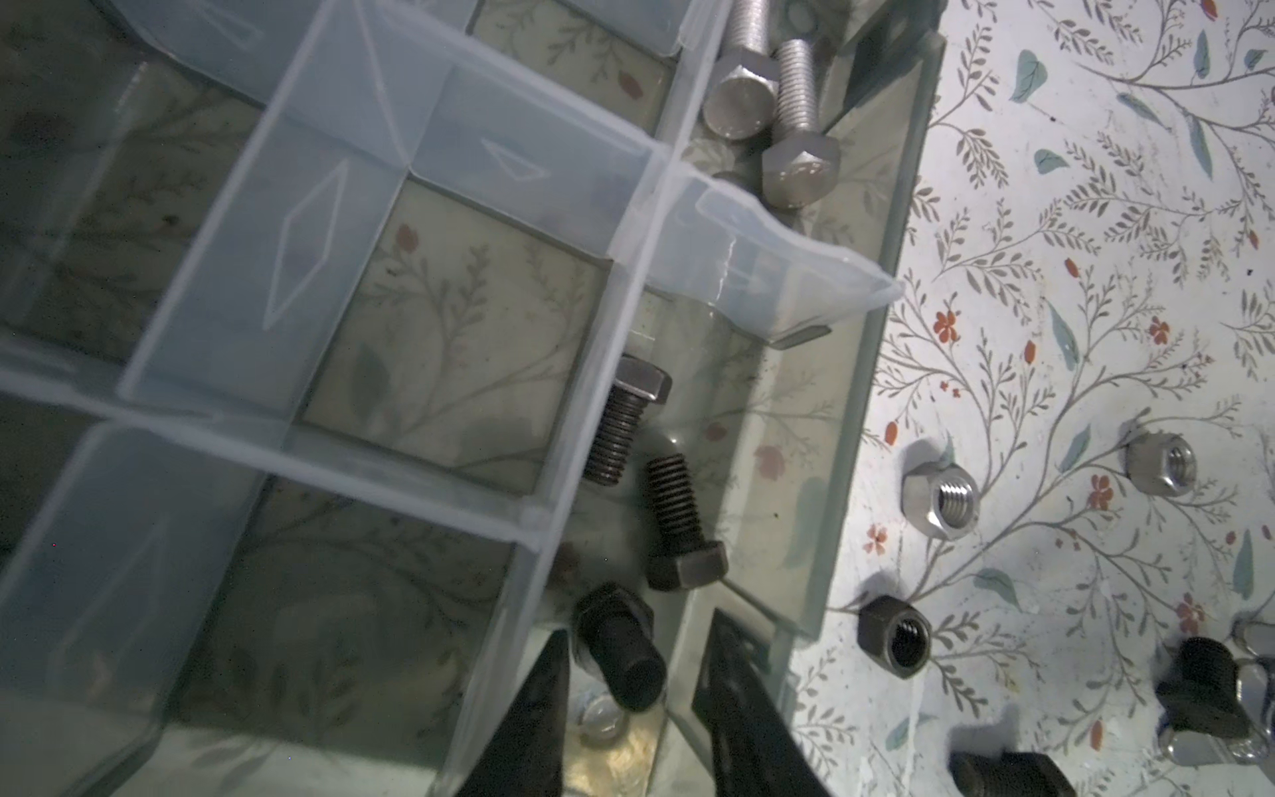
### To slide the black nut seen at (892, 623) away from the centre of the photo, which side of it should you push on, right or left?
Left

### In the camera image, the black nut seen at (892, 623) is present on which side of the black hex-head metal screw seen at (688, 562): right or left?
Right

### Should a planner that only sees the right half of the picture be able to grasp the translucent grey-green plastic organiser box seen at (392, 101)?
No

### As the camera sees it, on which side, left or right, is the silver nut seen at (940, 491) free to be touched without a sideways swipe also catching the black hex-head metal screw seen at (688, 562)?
Right

